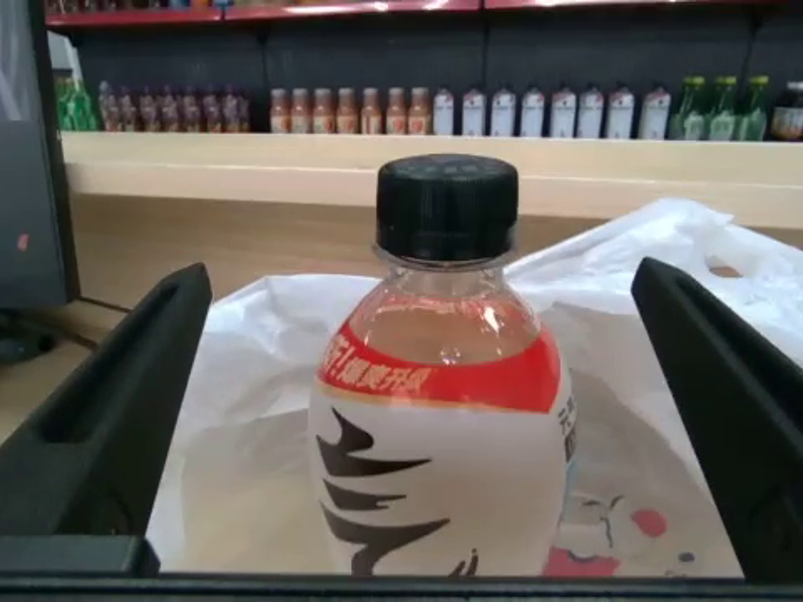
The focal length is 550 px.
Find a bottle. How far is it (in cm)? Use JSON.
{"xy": [442, 452], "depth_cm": 11.0}
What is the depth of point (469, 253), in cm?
11.1
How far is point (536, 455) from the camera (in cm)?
11.3
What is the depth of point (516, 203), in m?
0.113
